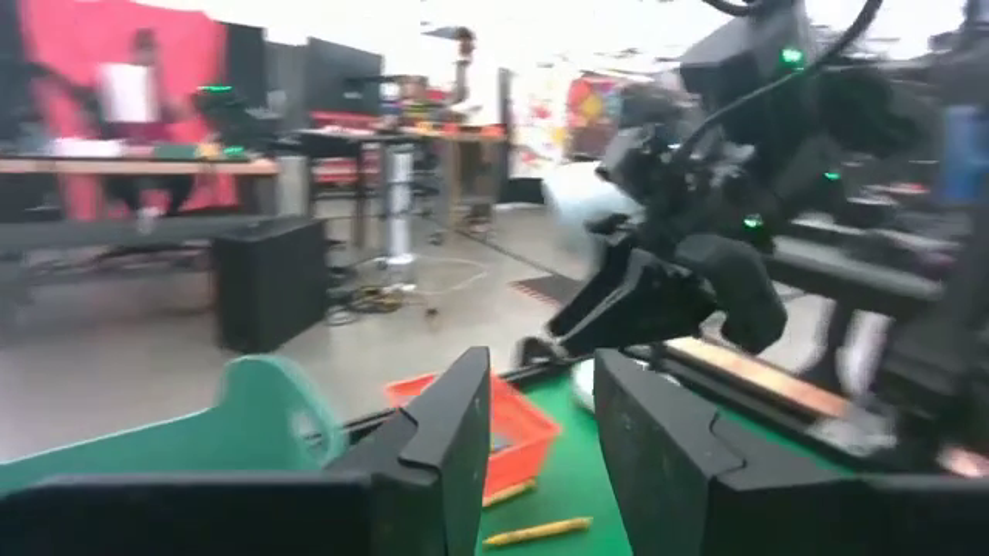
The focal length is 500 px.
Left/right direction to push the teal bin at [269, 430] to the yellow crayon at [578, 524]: right.
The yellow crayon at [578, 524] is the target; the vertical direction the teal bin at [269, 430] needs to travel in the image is down.
